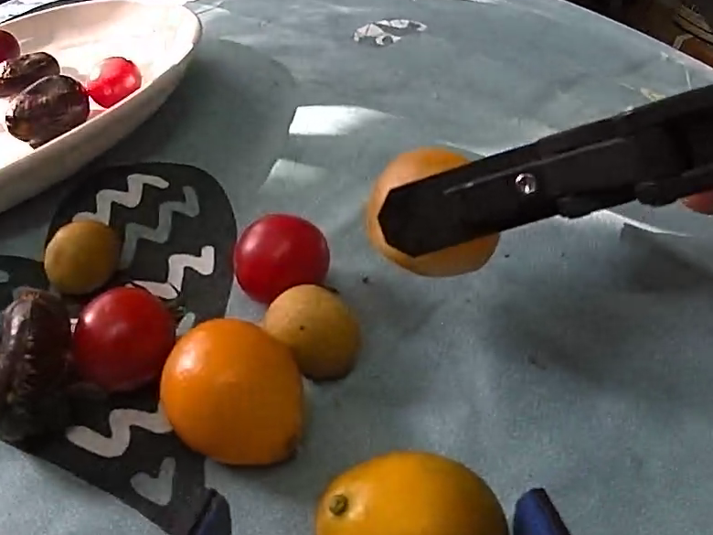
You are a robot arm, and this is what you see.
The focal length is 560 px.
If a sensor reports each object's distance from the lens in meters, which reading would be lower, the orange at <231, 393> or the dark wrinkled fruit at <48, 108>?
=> the orange
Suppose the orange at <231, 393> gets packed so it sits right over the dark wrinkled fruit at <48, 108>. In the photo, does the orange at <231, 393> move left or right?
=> left
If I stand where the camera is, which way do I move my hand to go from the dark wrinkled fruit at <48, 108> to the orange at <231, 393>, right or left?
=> right
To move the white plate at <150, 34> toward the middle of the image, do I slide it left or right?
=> right
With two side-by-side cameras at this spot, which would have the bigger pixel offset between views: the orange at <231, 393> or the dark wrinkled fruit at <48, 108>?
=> the orange
